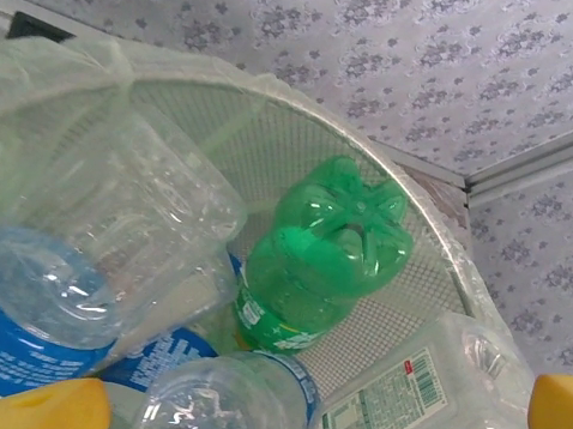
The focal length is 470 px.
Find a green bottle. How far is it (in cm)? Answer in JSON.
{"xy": [337, 243], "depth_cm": 19.0}
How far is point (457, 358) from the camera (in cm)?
18.3
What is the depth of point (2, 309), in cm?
14.8
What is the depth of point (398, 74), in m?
0.57
